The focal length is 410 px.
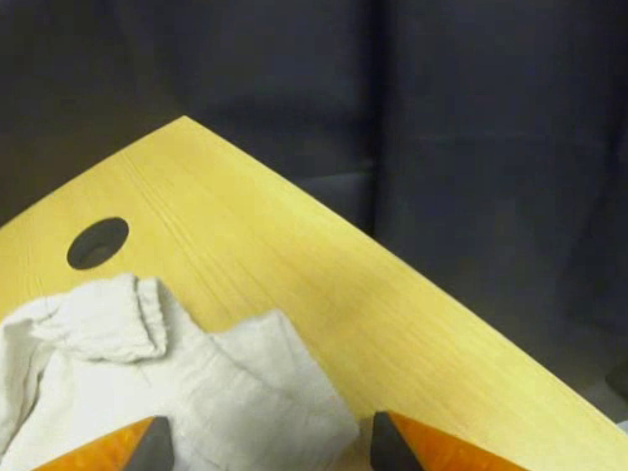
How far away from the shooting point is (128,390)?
0.481ft

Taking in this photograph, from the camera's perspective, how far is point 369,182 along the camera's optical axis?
0.509 meters

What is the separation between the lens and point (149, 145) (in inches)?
14.02

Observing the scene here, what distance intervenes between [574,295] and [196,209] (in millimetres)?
488

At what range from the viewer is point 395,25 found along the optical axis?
34.2 centimetres

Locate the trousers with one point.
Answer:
(154,408)

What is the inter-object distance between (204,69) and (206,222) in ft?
0.695

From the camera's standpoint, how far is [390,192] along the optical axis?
0.500m

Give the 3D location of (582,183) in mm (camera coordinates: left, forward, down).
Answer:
(-288, 357, -66)

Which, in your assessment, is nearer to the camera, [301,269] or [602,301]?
[301,269]

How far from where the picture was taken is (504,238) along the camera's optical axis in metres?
0.458

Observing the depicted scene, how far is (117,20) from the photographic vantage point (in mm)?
271

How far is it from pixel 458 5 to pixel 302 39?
0.522ft

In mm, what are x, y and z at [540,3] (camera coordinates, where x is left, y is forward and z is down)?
(-206, 250, -228)

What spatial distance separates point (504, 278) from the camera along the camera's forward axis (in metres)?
0.499

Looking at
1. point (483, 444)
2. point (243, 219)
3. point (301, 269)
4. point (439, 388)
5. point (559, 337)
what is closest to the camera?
point (483, 444)

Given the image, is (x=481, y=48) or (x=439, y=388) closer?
(x=439, y=388)

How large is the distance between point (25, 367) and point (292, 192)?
0.189m
